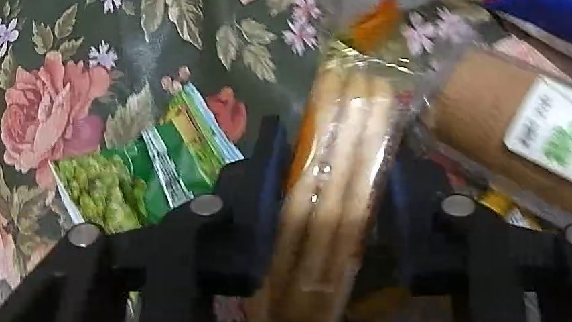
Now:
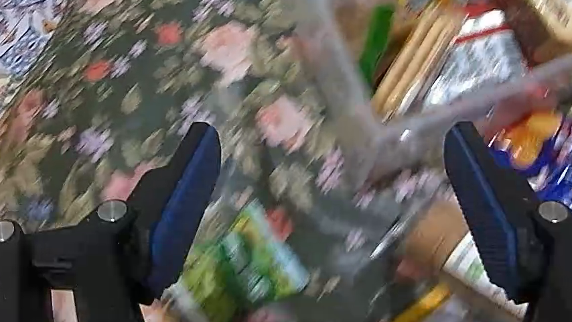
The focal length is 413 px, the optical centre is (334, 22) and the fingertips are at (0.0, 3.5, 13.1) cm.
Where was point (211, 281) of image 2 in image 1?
[122, 203]
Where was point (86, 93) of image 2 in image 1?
out of view
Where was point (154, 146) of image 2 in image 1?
[68, 23]
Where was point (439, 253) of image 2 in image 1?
[492, 125]
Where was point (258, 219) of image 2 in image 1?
[198, 106]
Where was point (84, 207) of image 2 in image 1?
out of view
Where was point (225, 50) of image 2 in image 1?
out of view
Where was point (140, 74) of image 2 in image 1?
out of view
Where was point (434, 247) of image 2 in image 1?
[481, 119]
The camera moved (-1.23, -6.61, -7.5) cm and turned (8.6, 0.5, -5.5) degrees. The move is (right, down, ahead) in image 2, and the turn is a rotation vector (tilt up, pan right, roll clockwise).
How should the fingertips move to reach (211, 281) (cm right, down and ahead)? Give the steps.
Match in image 1: (122, 203)
Lens distortion: large, but it mostly cancels out here
Corrected for the turn = (122, 203) rotated by (-8.6, -0.5, 5.5) degrees = (80, 260)
Shift in x = 80 − 211 = -131 px
Pixels from centre = 80 − 334 = -254 px
Depth = (focal length × move right − pixels from centre × move ahead) ÷ shift = (413 × (-1.23) − (-254) × (-7.5)) ÷ (-131) = (-507.99 − 1905) ÷ (-131) = -2412.99 ÷ (-131) = 18.4 cm
Right of the camera ≈ -6.7 cm
Down from the camera ≈ 13.9 cm
From the fingertips = (right, down, depth) − fingertips = (-6.7, 13.9, 18.4) − (0.0, 3.5, 13.1) = (-6.7, 10.4, 5.3) cm
Between the fingers? no
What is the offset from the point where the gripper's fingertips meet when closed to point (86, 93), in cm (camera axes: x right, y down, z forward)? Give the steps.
Match in image 1: out of view, so can't triangulate
Estimated depth ≈ 26.0 cm
Right of the camera ≈ -18.2 cm
Down from the camera ≈ 5.2 cm
From the fingertips = (right, down, depth) − fingertips = (-18.2, 5.2, 26.0) − (0.0, 3.5, 13.1) = (-18.2, 1.7, 12.9) cm
Between the fingers? no
